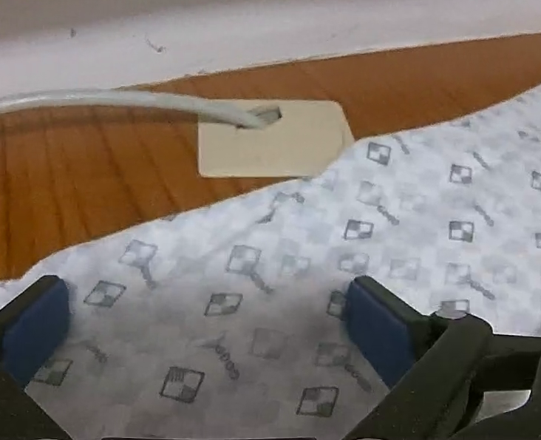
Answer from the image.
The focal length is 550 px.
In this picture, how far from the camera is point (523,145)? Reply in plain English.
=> In camera coordinates, point (523,145) has a depth of 22.5 cm.
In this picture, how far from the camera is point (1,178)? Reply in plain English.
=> In camera coordinates, point (1,178) has a depth of 20.2 cm.
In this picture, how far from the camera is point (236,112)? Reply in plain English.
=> In camera coordinates, point (236,112) has a depth of 23.9 cm.
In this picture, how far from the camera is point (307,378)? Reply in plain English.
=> In camera coordinates, point (307,378) has a depth of 14.0 cm.
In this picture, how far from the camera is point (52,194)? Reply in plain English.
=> In camera coordinates, point (52,194) has a depth of 20.0 cm.
